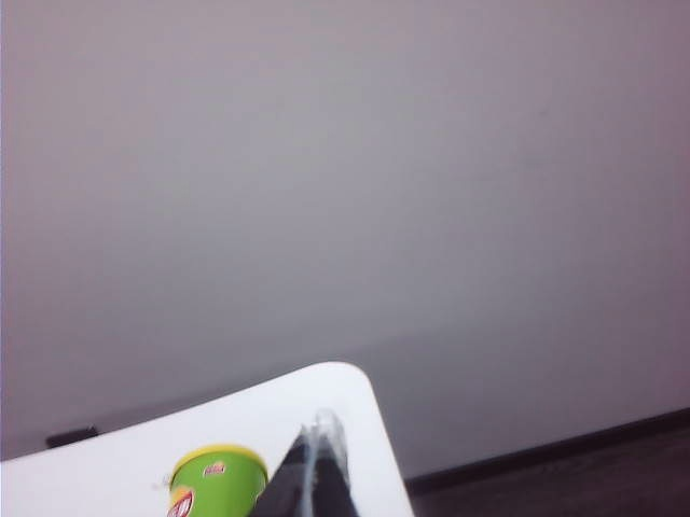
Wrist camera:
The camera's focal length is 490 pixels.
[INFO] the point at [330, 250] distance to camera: 0.803 metres
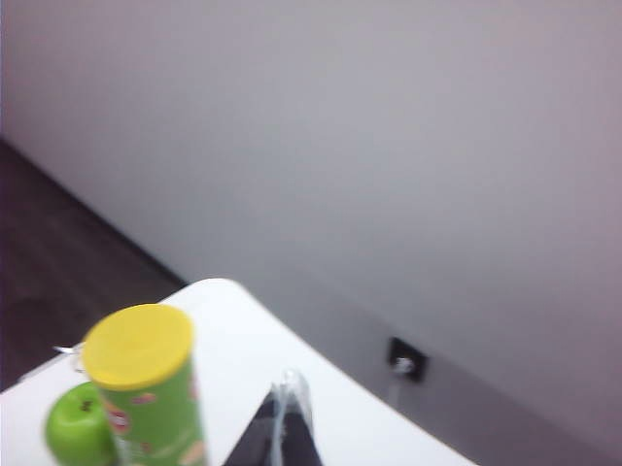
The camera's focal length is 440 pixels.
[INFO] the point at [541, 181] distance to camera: 0.627 metres
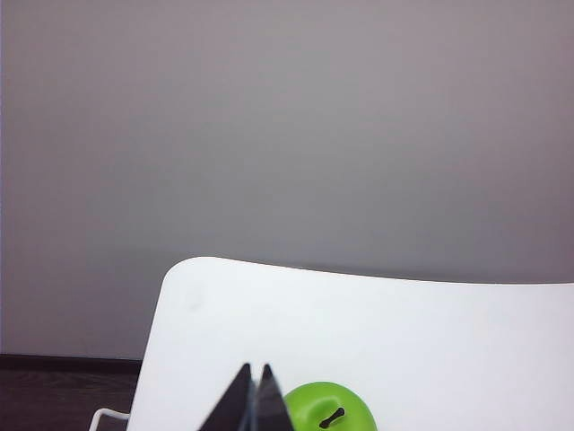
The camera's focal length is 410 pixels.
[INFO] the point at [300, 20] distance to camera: 0.666 metres
